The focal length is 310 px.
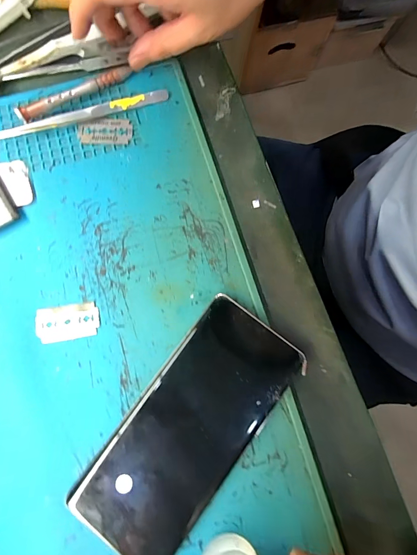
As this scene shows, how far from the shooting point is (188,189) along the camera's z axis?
23.3 cm

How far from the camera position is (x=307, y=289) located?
23.0 cm

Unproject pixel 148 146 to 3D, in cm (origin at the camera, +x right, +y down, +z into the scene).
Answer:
(-4.7, -10.4, 23.8)

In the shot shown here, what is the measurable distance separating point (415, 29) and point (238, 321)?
139.0cm

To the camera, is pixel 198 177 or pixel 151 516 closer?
pixel 151 516

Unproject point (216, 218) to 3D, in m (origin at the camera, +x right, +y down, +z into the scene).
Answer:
(0.006, -0.044, 0.232)

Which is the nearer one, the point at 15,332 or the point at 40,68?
the point at 15,332

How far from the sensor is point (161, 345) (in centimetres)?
21.5

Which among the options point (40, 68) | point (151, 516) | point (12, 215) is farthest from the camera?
point (40, 68)

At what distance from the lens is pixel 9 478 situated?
19.8cm

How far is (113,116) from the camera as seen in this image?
0.780ft

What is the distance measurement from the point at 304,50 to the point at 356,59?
0.840 feet

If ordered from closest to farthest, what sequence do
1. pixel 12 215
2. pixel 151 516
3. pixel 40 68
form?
1. pixel 151 516
2. pixel 12 215
3. pixel 40 68

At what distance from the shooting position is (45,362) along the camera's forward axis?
0.208 m

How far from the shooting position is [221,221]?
0.760ft

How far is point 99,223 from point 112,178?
37 mm

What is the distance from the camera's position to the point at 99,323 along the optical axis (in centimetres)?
21.3

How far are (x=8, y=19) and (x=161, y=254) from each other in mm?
234

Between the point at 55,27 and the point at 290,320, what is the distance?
301 millimetres

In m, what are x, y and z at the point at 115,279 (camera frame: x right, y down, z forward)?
(-0.067, 0.001, 0.220)

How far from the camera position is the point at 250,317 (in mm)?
214

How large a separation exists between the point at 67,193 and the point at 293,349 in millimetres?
197
